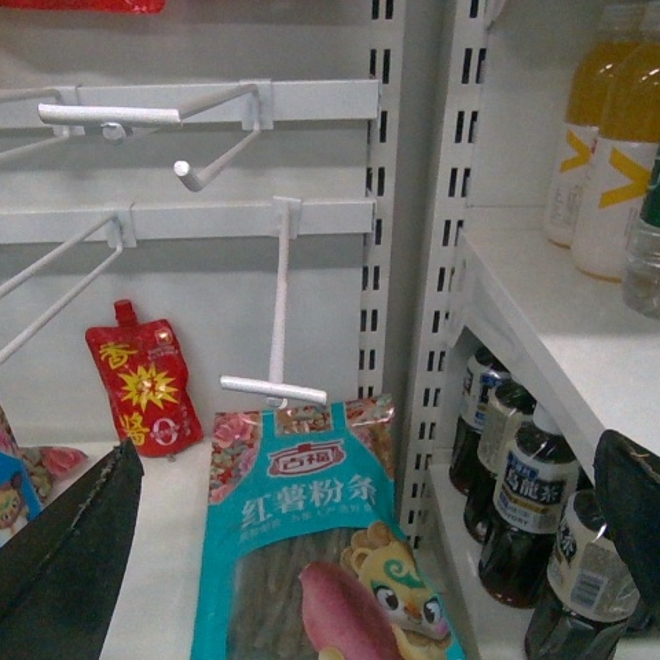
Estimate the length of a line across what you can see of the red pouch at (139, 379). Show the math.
Real size ≈ 8.6 cm
Edge pixels: (107, 390), (185, 364)
Size in pixels = √((185 - 107)² + (390 - 364)²) = 82 px
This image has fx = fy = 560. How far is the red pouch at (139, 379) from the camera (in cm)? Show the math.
Depth = focal length × real size / size in pixels = 560 × 8.6 / 82 = 58.7 cm
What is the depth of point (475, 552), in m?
0.565
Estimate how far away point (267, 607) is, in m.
0.414
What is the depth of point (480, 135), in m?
0.494
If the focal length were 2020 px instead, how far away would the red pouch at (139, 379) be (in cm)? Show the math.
Depth = focal length × real size / size in pixels = 2020 × 8.6 / 82 = 211.9 cm
